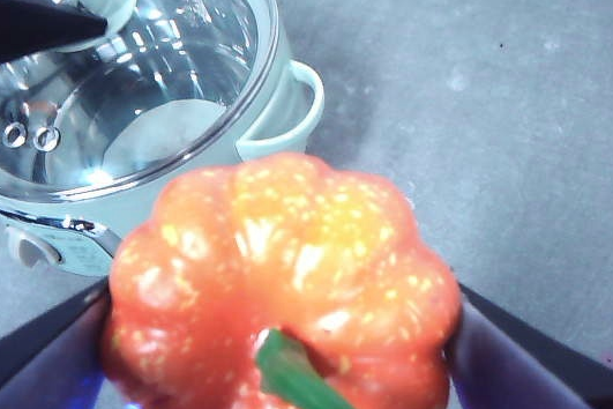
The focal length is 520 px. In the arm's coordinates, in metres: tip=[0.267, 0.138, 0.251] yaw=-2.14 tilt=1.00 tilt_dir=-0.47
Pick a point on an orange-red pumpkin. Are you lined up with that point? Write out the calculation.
Orange-red pumpkin: pixel (286, 297)
Where the gripper would land if it went straight down: (277, 290)
Error right in the picture ≈ 0.006 m
Error up in the picture ≈ -0.017 m
Picture right, in the arm's axes = (cos(yaw), sin(yaw)) = (cos(-2.14), sin(-2.14)) = (-0.539, -0.842)
Picture up, in the arm's axes = (-sin(yaw), cos(yaw)) = (0.842, -0.539)
Move = error right × picture right + error up × picture up = 0.006 × (-0.539, -0.842) + (-0.017) × (0.842, -0.539) = (-0.018, 0.004) m
New position = tip + move = (0.267, 0.138) + (-0.018, 0.004) = (0.249, 0.142) m
Distance to move = √((-0.018)² + 0.004²) = 0.018 m
Lined up (within 0.02 m)? 0.018 < 0.02, so yes
